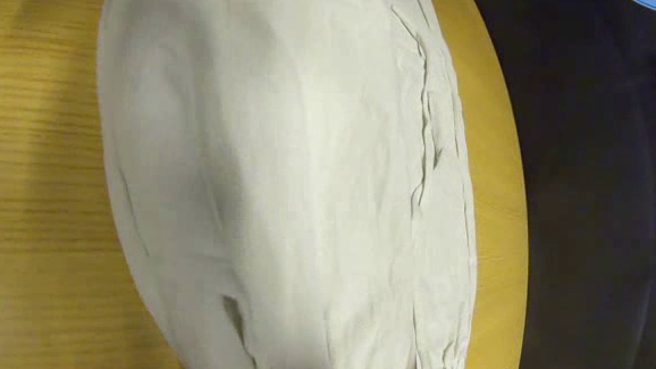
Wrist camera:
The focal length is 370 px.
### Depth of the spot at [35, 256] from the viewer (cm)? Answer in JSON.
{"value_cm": 8.1}

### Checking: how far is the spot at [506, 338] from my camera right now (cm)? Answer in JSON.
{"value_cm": 43.4}

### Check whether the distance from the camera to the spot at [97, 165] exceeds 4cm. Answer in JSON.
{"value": true}

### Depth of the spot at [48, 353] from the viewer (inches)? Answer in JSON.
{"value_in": 3.0}

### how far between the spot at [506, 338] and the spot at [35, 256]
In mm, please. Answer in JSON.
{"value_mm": 544}

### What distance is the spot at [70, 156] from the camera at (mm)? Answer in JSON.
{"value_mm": 96}

